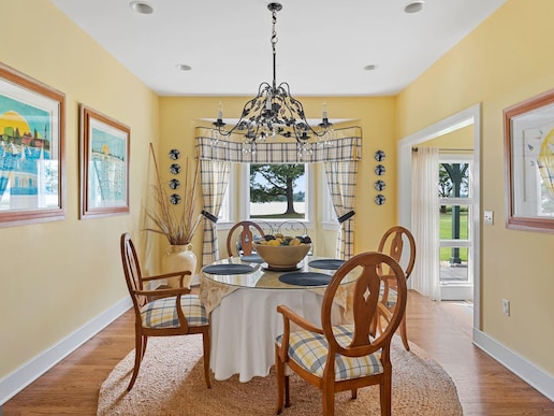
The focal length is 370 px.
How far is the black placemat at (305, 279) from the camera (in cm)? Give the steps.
Edges: (278, 278), (331, 278)
True size ≈ 33.7 cm
Apparent size = 331 − 278 = 53 px
Depth = focal length × true size ÷ apparent size = 370 × 33.7 ÷ 53 = 235.3 cm
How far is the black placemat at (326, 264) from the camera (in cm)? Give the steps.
Edges: (308, 263), (343, 264)
True size ≈ 27.2 cm
Apparent size = √((343 − 308)² + (264 − 263)²) = 35 px
Depth = focal length × true size ÷ apparent size = 370 × 27.2 ÷ 35 = 287.5 cm
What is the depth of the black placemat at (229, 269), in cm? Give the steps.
Edges: (202, 269), (255, 269)
True size ≈ 38.7 cm
Apparent size = 255 − 202 = 53 px
Depth = focal length × true size ÷ apparent size = 370 × 38.7 ÷ 53 = 270.2 cm
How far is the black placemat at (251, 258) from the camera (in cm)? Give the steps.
Edges: (240, 258), (263, 260)
True size ≈ 19.8 cm
Apparent size = √((263 − 240)² + (260 − 258)²) = 23 px
Depth = focal length × true size ÷ apparent size = 370 × 19.8 ÷ 23 = 318.5 cm
